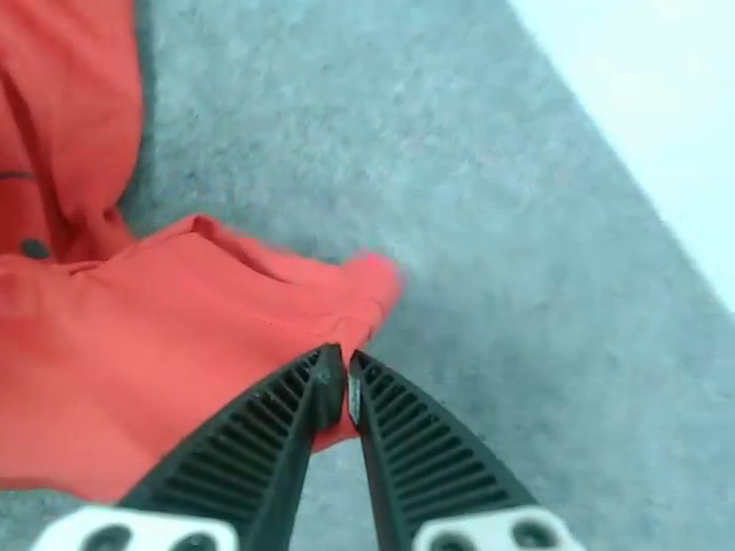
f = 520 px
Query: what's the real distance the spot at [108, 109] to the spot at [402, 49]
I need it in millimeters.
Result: 156 millimeters
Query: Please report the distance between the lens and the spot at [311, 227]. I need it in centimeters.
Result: Depth: 26.5 centimeters.
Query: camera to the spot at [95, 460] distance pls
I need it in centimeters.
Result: Close to 18.0 centimeters.
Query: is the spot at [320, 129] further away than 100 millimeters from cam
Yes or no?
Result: Yes.
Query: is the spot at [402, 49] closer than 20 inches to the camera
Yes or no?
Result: Yes.
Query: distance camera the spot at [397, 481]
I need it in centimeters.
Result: The camera is 8.9 centimeters from the spot at [397, 481].
